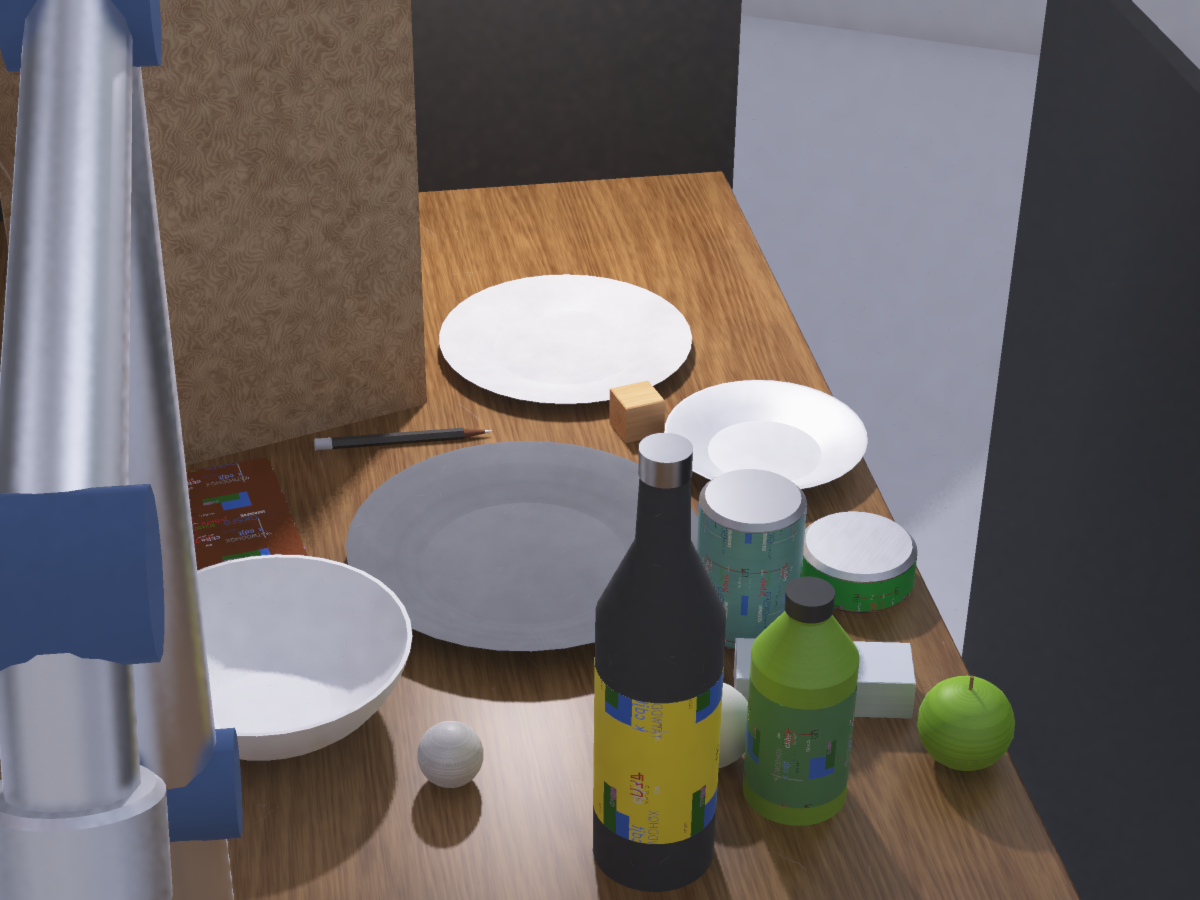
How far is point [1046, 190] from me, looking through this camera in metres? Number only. 2.19
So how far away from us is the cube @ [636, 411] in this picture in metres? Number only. 1.74
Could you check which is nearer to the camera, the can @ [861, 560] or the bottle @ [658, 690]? bottle
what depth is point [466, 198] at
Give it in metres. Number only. 2.11
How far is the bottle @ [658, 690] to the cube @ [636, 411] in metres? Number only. 0.52
